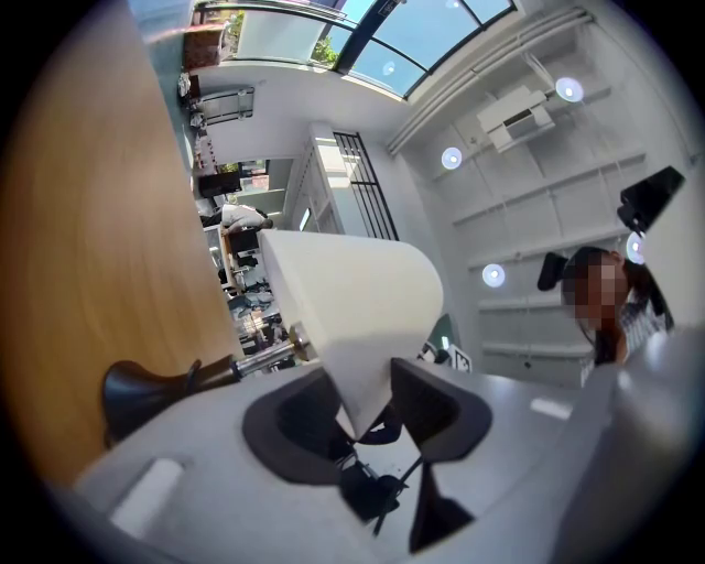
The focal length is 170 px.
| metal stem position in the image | (259, 356) |
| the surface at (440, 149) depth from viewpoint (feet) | 11.3 |
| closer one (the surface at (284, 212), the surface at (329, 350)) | surface at (329, 350) |
